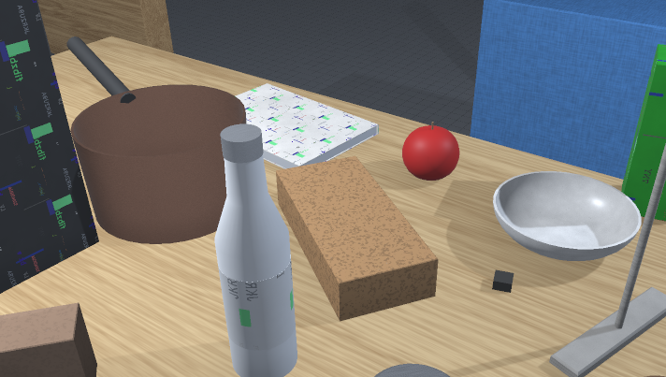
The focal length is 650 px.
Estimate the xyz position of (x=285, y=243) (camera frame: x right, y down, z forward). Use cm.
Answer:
(-3.8, 4.4, 52.3)

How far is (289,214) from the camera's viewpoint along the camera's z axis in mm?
775

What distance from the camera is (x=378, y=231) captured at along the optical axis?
2.255 feet

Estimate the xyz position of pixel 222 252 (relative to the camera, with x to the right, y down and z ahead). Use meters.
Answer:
(-0.087, 0.050, 0.515)

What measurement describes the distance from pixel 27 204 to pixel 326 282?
31.7cm

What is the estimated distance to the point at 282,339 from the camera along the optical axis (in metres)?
0.562

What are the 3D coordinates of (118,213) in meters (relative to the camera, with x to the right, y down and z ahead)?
(-0.243, 0.029, 0.749)

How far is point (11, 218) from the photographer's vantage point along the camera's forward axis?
674 millimetres

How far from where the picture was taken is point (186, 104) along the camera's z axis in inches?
34.62

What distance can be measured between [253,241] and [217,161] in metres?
0.255

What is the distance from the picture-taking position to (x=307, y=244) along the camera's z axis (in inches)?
28.14

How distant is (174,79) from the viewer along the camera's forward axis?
3.902 ft

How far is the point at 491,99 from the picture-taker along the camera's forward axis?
1.801m

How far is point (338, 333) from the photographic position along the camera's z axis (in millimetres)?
629
